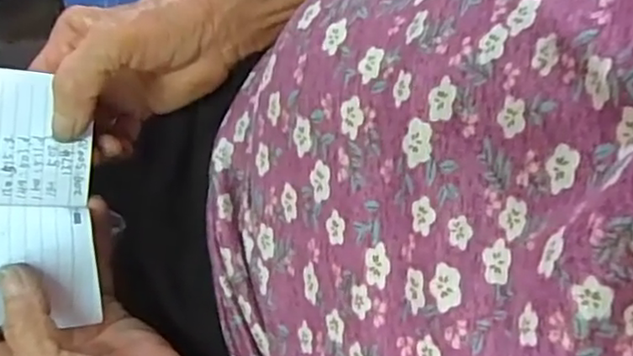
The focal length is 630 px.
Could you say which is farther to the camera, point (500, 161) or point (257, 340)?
point (257, 340)

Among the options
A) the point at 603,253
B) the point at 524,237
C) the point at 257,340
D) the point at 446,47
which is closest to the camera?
the point at 603,253

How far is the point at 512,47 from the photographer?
0.202 m

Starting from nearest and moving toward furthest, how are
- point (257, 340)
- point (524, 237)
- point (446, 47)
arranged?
point (524, 237), point (446, 47), point (257, 340)

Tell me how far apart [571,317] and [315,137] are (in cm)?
11.5

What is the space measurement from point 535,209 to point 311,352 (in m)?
0.103

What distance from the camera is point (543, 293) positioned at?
0.167 metres

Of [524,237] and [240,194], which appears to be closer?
[524,237]

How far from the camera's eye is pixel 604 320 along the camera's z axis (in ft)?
0.524

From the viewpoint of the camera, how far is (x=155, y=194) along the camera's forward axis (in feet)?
1.193

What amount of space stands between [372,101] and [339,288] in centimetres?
6.9

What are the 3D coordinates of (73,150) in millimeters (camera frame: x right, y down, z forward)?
(-118, -14, 292)

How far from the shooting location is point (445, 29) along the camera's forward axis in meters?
0.221

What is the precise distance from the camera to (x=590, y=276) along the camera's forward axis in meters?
0.157

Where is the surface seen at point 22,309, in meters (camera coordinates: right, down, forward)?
(-0.121, 0.054, 0.243)

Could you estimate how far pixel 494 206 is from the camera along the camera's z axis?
0.657 feet

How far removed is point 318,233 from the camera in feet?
0.792

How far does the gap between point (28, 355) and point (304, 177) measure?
0.433ft

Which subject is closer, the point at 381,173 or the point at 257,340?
the point at 381,173

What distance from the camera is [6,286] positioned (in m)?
0.247

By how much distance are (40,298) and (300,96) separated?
0.136 metres

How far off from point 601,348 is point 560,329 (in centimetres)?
1.1

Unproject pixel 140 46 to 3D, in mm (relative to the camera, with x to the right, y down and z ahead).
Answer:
(-79, -59, 278)
